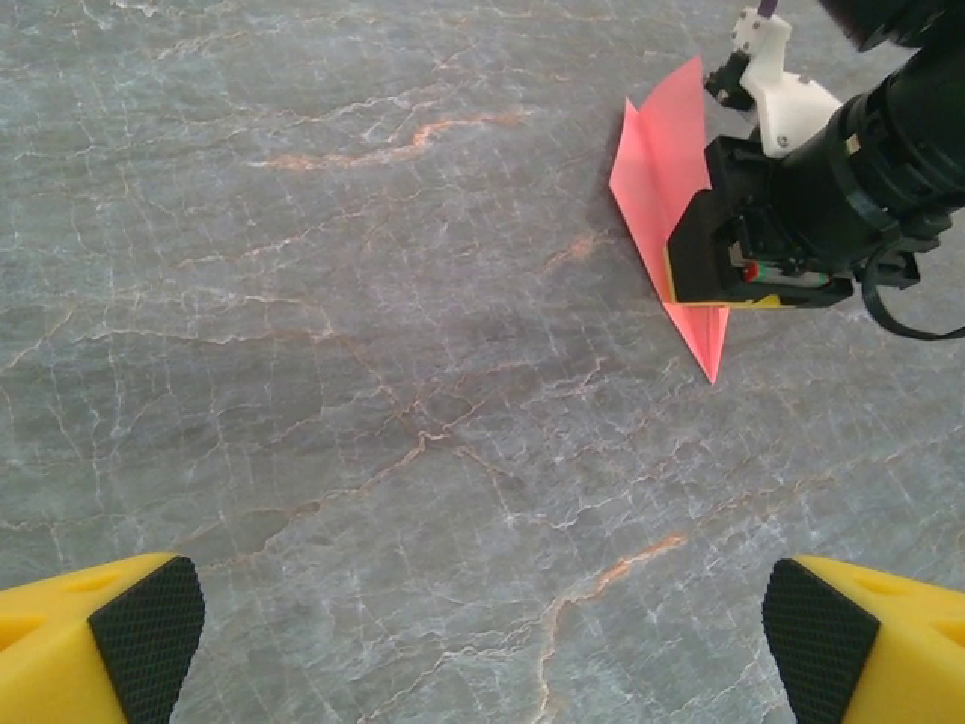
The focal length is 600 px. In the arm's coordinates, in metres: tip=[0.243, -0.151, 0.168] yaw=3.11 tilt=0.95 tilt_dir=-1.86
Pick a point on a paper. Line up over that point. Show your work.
Paper: pixel (658, 169)
Spot straight below the gripper: (351, 625)
Error right in the image ≈ 0.172 m
Error up in the image ≈ 0.273 m
Image right, in the arm's axes = (cos(yaw), sin(yaw)) = (cos(3.11), sin(3.11)) = (-1.000, 0.032)
Image up, in the arm's axes = (-sin(yaw), cos(yaw)) = (-0.032, -1.000)
Move = error right · image right + error up · image up = 0.172 · (-1.000, 0.032) + 0.273 · (-0.032, -1.000) = (-0.181, -0.267) m
Target = tip + move = (0.243, -0.151) + (-0.181, -0.267) = (0.062, -0.418) m
Length of the move = √((-0.181)² + (-0.267)²) = 0.323 m
Lined up already (within 0.02 m)? 0.323 ≥ 0.02, so no
